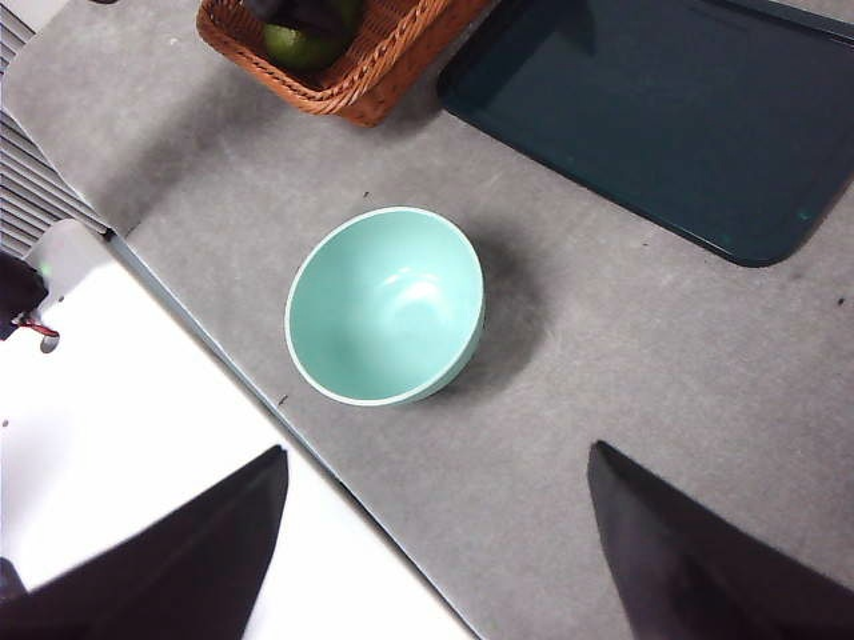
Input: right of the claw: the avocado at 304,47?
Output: No.
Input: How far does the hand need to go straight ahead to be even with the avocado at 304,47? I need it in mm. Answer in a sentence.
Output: The remaining forward travel before the fingers are even with the avocado at 304,47 is 401 millimeters.
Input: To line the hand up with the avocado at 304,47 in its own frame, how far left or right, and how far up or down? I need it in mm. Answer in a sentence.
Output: The in-plane displacement from the gripper axis to the avocado at 304,47 amounts to 101 millimeters to the left and 98 millimeters up.
